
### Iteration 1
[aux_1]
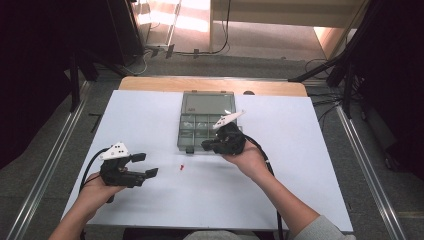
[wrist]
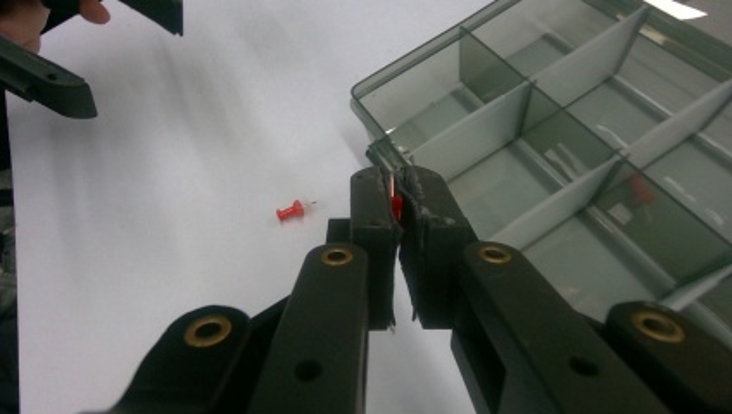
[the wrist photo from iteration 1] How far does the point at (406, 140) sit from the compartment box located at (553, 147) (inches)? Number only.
2.9

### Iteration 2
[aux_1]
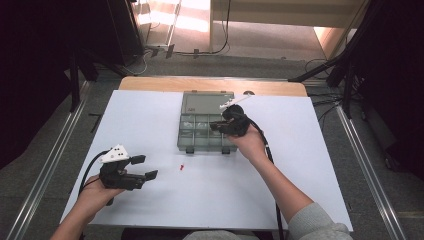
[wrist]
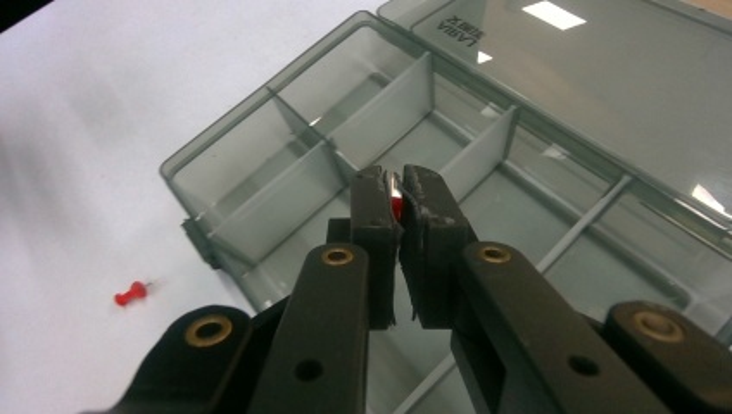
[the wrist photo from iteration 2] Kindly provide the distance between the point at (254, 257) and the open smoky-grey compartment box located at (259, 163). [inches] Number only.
2.3
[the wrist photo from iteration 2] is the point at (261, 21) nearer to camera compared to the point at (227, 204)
nope
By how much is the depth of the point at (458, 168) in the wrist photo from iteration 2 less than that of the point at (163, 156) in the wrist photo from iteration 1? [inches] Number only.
3.8
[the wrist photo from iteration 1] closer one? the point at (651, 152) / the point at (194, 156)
point at (651, 152)
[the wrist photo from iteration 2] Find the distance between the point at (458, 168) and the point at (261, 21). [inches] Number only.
7.9
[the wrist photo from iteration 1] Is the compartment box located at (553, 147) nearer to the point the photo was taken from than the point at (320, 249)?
nope
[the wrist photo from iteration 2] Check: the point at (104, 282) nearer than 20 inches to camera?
yep
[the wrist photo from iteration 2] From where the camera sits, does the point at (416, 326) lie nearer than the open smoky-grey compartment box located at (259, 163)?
yep
